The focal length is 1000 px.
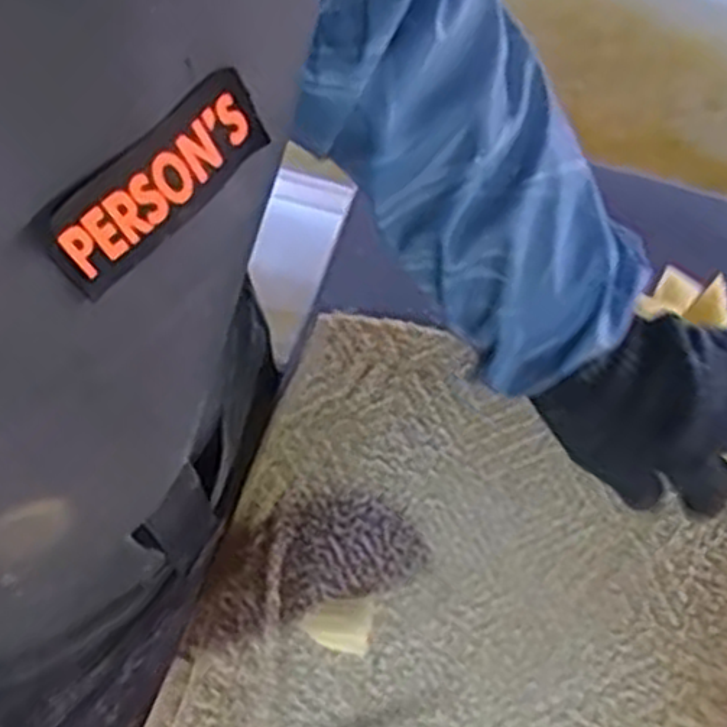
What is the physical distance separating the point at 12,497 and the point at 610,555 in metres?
0.375

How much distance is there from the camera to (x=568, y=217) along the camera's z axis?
0.464 metres

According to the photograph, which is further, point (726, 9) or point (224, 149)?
point (726, 9)

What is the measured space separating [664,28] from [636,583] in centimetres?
104.8

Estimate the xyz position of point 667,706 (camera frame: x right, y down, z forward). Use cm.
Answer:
(15.8, 17.8, 51.9)

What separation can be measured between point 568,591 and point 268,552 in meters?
0.166

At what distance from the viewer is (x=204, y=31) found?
23.9 centimetres

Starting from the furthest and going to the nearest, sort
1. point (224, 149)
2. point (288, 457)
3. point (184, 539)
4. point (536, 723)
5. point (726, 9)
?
point (726, 9) → point (288, 457) → point (536, 723) → point (184, 539) → point (224, 149)

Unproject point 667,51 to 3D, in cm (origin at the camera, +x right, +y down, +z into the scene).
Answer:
(41.6, -42.8, 137.1)

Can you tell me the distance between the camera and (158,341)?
0.268 m

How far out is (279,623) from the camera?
0.538m

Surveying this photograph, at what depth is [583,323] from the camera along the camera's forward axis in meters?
0.472

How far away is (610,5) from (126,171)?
1326 millimetres

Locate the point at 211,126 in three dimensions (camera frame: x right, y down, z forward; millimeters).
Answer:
(-38, -60, 250)

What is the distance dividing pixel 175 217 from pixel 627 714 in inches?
15.44

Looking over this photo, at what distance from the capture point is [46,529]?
10.75 inches

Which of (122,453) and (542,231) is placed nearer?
(122,453)

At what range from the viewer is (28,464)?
25.7 centimetres

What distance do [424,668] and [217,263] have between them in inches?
12.84

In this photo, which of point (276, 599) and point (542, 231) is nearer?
point (542, 231)

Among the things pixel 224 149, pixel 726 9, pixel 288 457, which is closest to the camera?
pixel 224 149

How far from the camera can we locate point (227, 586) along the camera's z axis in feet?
1.795

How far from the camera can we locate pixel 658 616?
1.757 feet
